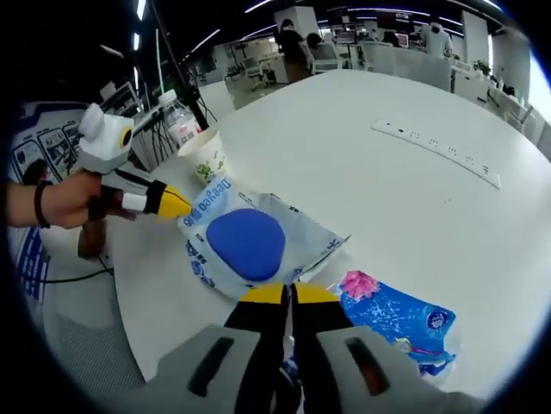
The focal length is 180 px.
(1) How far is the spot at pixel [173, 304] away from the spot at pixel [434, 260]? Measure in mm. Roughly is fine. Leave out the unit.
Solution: 305
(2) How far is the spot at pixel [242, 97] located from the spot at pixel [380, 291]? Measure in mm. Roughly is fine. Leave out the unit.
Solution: 4274
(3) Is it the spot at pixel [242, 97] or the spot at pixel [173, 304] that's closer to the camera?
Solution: spot at pixel [173, 304]
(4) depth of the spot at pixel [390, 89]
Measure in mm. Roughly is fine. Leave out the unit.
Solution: 457
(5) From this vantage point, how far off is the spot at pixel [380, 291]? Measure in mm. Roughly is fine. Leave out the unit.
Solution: 132
